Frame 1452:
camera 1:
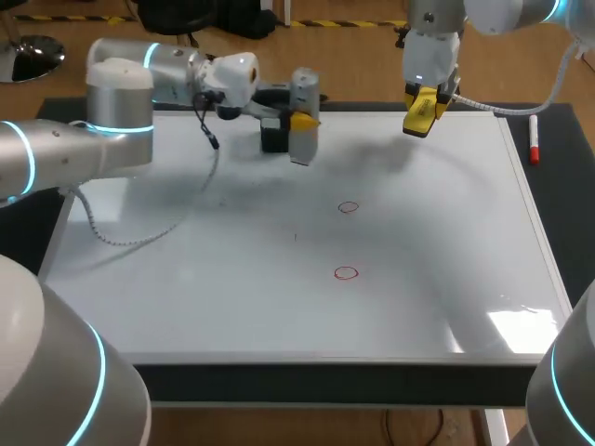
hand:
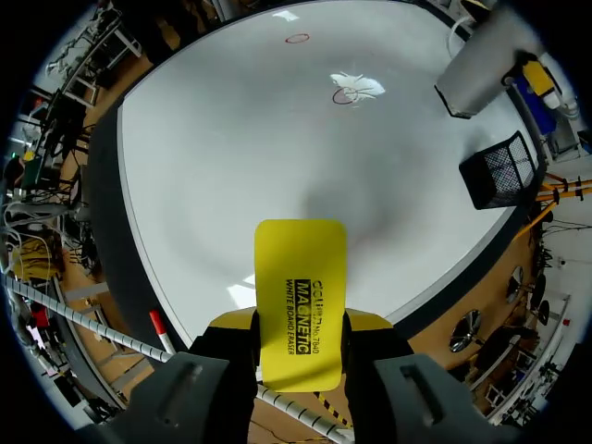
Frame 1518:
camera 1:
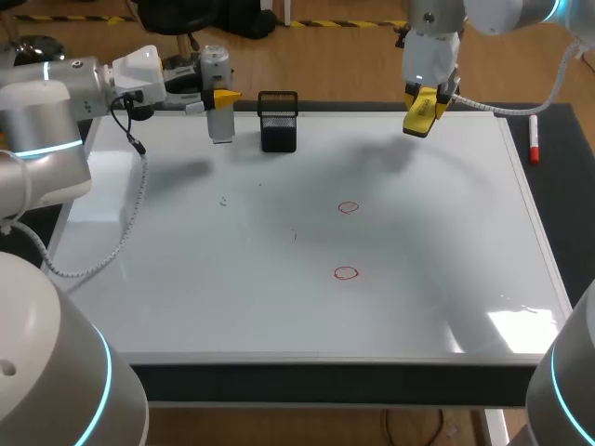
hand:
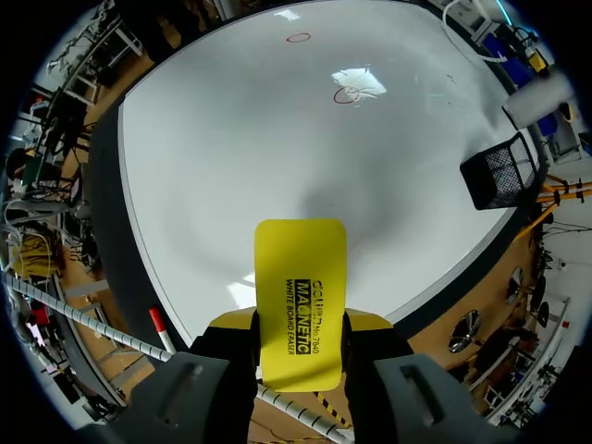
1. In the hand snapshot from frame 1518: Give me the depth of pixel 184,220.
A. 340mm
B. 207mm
B. 207mm
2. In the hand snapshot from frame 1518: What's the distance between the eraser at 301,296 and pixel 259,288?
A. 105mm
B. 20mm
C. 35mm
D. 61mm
B. 20mm
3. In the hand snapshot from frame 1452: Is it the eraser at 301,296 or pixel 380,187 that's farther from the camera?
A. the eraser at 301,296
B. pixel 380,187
B. pixel 380,187
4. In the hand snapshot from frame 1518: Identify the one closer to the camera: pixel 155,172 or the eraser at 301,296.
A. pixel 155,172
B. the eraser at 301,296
B. the eraser at 301,296
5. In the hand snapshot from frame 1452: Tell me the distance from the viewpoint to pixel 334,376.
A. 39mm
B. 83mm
B. 83mm
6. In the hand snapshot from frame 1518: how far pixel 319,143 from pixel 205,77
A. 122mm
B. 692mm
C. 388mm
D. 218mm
D. 218mm
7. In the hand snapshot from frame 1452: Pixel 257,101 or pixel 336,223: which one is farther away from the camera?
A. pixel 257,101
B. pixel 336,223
A. pixel 257,101
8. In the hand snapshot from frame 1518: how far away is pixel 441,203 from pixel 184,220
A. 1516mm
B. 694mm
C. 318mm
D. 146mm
C. 318mm
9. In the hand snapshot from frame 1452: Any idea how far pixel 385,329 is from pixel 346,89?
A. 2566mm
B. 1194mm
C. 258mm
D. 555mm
C. 258mm
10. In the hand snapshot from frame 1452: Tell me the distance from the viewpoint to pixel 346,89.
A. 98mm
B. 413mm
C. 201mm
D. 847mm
C. 201mm
